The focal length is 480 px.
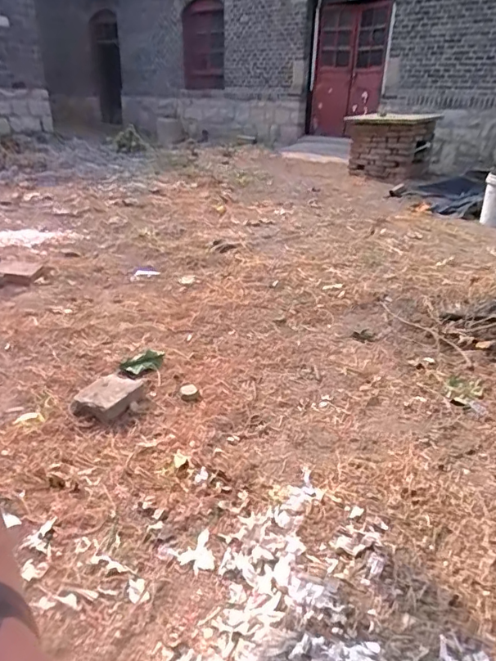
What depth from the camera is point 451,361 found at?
1.622 m

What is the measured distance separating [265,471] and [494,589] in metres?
0.508

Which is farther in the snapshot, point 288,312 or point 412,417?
point 288,312

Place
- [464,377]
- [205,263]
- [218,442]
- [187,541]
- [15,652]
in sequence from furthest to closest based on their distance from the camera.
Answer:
[205,263], [464,377], [218,442], [187,541], [15,652]

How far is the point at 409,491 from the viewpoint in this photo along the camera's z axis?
1089 mm

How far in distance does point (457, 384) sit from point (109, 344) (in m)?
1.157

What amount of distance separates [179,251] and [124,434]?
1570 millimetres

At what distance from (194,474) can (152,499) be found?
0.107m

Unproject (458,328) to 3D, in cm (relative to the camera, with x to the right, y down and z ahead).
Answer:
(76.3, -0.7, 174.6)

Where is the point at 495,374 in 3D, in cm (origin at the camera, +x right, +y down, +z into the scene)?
(78.7, 13.9, 153.4)

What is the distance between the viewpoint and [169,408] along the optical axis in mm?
1375

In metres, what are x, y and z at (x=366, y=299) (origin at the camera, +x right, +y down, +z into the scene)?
(0.501, -0.130, 2.044)

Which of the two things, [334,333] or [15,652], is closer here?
[15,652]

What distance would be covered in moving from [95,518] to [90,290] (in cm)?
134.1

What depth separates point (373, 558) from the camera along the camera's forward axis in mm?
929

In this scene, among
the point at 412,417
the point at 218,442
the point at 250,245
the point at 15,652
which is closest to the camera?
the point at 15,652

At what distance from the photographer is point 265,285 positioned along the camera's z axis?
2.205 m

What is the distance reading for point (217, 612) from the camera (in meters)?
0.841

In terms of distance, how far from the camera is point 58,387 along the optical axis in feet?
4.680

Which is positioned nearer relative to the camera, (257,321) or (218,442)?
(218,442)

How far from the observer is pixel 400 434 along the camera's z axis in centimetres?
129.0

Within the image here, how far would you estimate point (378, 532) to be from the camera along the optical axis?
38.45 inches

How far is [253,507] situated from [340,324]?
1.006 m
